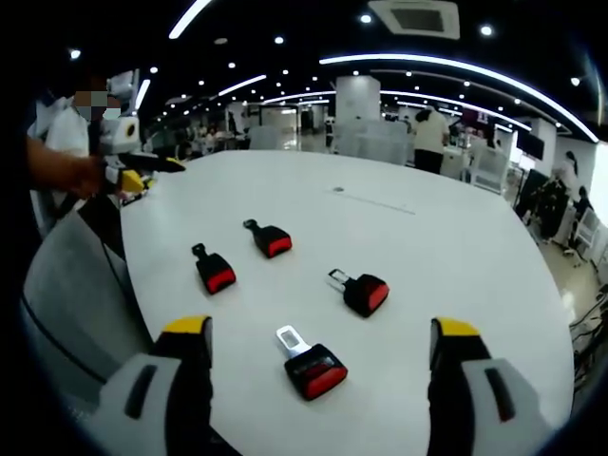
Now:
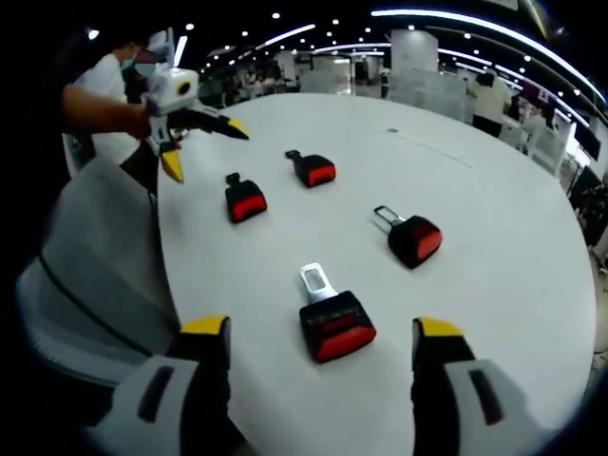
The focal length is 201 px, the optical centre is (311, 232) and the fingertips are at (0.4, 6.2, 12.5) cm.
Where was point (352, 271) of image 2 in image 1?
[318, 327]
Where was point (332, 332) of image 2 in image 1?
[314, 376]
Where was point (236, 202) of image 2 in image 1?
[209, 277]
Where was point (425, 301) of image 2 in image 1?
[381, 341]
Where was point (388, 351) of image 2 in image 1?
[357, 385]
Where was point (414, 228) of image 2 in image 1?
[365, 285]
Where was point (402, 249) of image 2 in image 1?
[356, 303]
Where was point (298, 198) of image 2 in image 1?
[261, 268]
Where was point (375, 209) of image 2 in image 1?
[330, 273]
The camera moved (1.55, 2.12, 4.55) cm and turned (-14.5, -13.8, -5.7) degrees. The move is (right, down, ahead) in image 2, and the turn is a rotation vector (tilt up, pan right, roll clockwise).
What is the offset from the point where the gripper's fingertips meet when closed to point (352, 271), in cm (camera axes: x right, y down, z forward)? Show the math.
Same point in image 1: (318, 327)
Lens distortion: small
Corrected for the turn = (318, 327) rotated by (14.5, 13.8, 5.7) degrees = (359, 275)
Shift in x = 359 - 352 = 7 px, too small to triangulate
Depth by eye ≈ 19.0 cm
Right of the camera ≈ 4.1 cm
Down from the camera ≈ 3.8 cm
From the fingertips = (right, down, depth) - fingertips = (4.1, 3.8, 19.0) - (0.4, 6.2, 12.5) = (3.7, -2.4, 6.5) cm
Between the fingers? no
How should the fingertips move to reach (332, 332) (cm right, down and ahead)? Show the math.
Same point in image 1: (314, 376)
Lens distortion: too large to triangulate
Depth by eye ≈ 12.5 cm
Right of the camera ≈ 1.5 cm
Down from the camera ≈ 6.9 cm
From the fingertips = (right, down, depth) - fingertips = (1.5, 6.9, 12.5) - (0.4, 6.2, 12.5) = (1.1, 0.7, 0.0) cm
Between the fingers? yes
